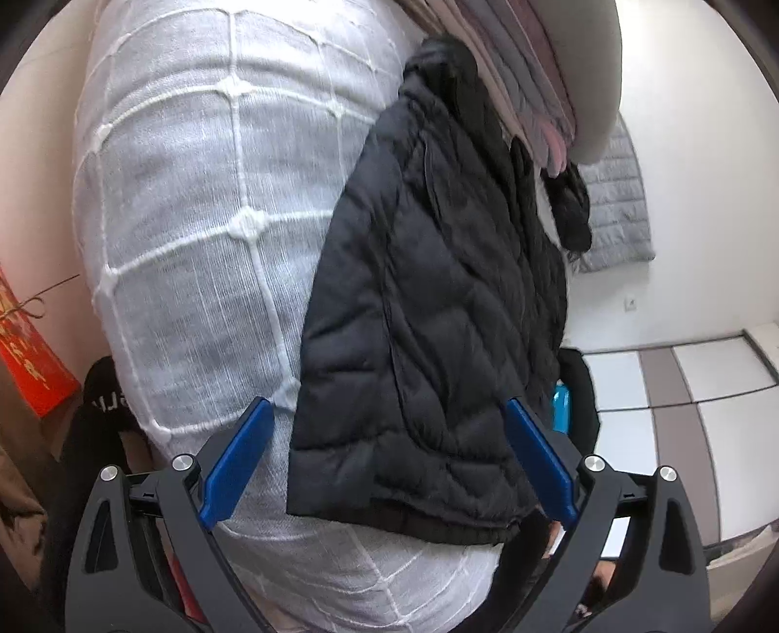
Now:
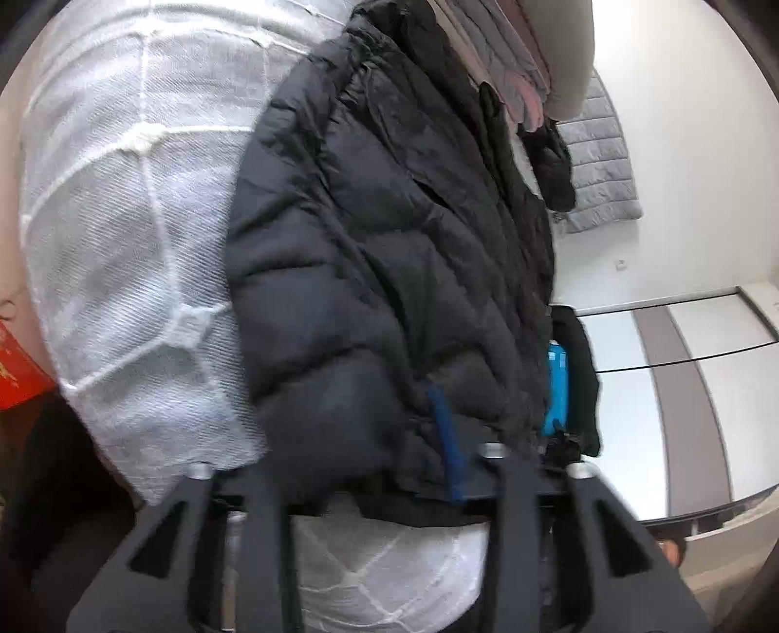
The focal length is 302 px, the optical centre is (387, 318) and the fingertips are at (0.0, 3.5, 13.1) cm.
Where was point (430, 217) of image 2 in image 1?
[469, 295]
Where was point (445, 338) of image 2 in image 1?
[472, 394]
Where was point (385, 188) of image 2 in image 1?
[437, 274]
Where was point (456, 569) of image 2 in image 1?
[459, 582]
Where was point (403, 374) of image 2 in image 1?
[432, 431]
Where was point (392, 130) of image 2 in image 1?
[443, 210]
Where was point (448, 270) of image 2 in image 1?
[478, 338]
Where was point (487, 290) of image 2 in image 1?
[506, 350]
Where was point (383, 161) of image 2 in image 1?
[437, 247]
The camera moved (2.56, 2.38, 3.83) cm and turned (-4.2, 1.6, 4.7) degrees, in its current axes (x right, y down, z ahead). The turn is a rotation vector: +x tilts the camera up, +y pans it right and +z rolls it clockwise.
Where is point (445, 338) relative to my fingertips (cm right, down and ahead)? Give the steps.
In image 1: (472, 394)
Lens distortion: too large to triangulate
Depth ≈ 16.3 cm
Right of the camera = (x − centre x) × depth / focal length = (445 − 387) × 16.3 / 302 = 3.1 cm
Down from the camera = (y − centre y) × depth / focal length = (338 − 318) × 16.3 / 302 = 1.1 cm
Offset = (right, down, depth) − fingertips = (3.1, 1.1, 16.3) − (0.0, 3.5, 13.1) = (3.1, -2.4, 3.2) cm
Between the fingers? no
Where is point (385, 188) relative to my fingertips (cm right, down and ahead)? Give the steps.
In image 1: (437, 274)
Lens distortion: too large to triangulate
Depth ≈ 14.7 cm
Right of the camera ≈ -0.1 cm
Down from the camera ≈ -6.8 cm
Offset = (right, down, depth) − fingertips = (-0.1, -6.8, 14.7) − (0.0, 3.5, 13.1) = (-0.1, -10.3, 1.6) cm
Between the fingers? no
